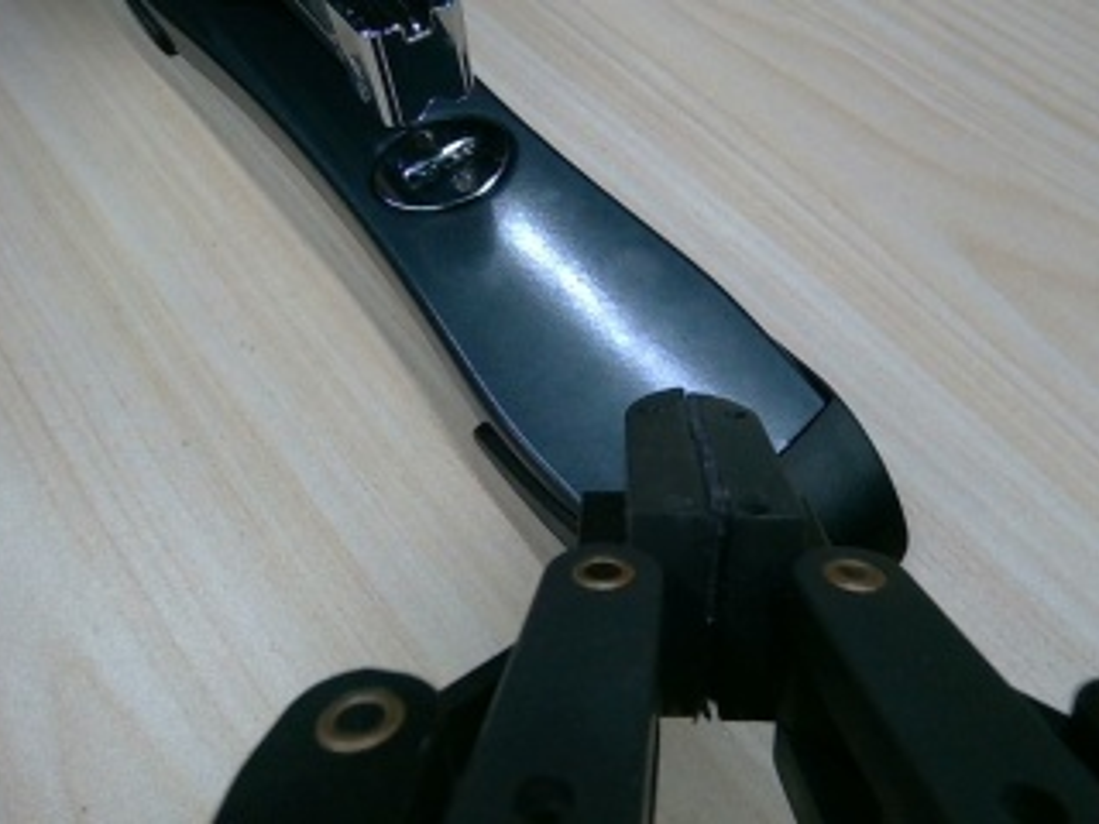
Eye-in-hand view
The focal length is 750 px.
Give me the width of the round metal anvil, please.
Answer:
around 25 mm
